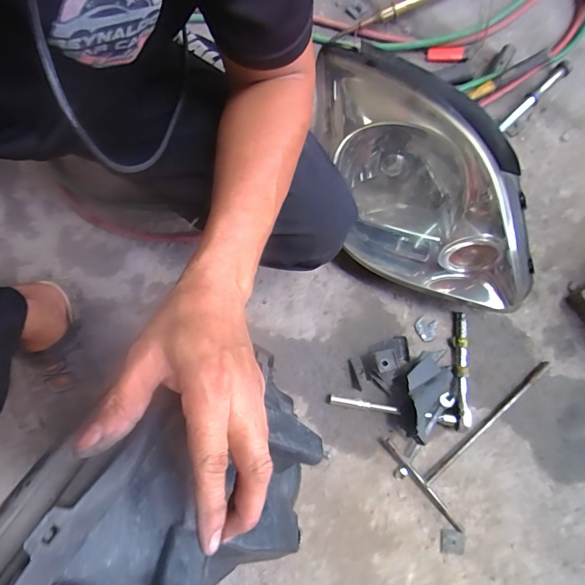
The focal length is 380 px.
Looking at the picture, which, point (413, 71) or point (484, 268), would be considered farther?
point (484, 268)

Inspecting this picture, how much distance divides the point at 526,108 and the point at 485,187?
1.018ft

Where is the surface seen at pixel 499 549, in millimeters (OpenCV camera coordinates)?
(321, 400, 591)

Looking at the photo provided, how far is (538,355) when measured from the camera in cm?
64.3

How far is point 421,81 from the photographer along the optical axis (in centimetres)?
49.6

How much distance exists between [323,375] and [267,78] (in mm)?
454

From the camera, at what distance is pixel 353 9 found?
75.6cm

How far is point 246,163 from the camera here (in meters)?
0.321

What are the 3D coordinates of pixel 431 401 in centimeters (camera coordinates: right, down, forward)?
(22.1, 17.3, 60.2)

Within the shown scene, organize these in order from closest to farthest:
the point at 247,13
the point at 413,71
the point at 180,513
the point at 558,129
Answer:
1. the point at 180,513
2. the point at 247,13
3. the point at 413,71
4. the point at 558,129

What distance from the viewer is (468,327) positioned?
64.6 cm

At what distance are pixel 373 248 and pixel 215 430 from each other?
18.85 inches

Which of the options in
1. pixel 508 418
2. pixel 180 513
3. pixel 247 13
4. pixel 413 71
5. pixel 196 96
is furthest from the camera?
pixel 508 418

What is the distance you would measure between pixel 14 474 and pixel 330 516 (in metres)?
0.491

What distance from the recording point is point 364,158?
604 mm

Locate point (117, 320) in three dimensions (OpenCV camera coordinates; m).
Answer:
(-0.293, 0.048, 0.635)

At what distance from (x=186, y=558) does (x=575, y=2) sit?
3.378 feet

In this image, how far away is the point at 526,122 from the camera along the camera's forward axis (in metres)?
0.719

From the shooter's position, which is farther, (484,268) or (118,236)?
(118,236)

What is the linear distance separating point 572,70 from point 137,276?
0.867 metres

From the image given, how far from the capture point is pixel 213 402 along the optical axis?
0.215 metres

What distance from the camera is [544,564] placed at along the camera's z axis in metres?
0.590

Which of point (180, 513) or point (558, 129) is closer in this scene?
point (180, 513)
